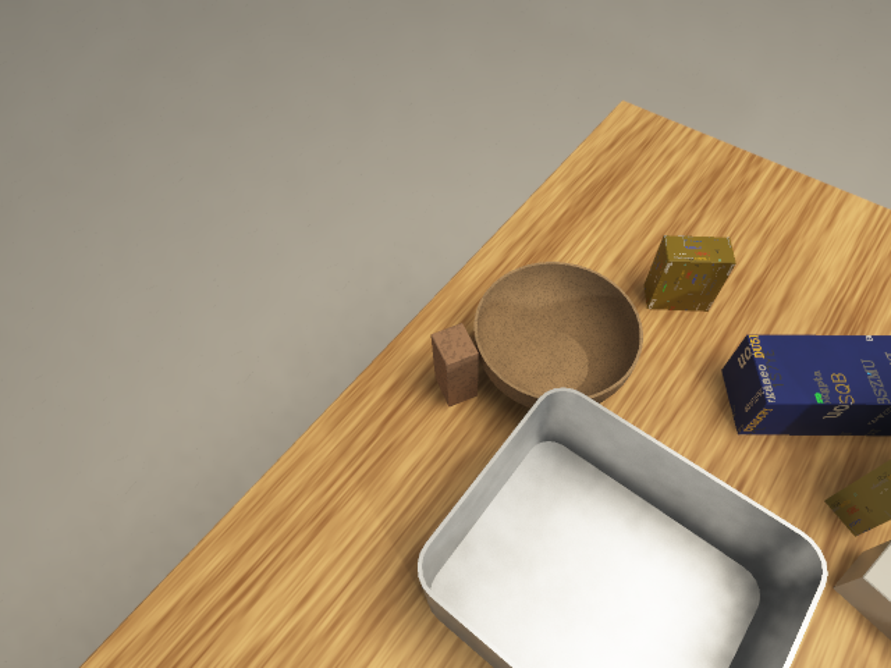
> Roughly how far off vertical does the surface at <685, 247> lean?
90°
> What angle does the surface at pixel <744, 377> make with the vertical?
0°
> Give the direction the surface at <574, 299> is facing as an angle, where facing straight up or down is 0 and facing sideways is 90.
59°
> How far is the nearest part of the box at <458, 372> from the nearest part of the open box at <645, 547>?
63 millimetres
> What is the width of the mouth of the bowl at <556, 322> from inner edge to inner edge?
128 millimetres
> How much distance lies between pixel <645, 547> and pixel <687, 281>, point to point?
225 millimetres
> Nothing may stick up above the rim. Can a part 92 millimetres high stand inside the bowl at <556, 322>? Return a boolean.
False
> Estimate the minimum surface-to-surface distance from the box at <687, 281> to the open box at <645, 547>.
159 millimetres
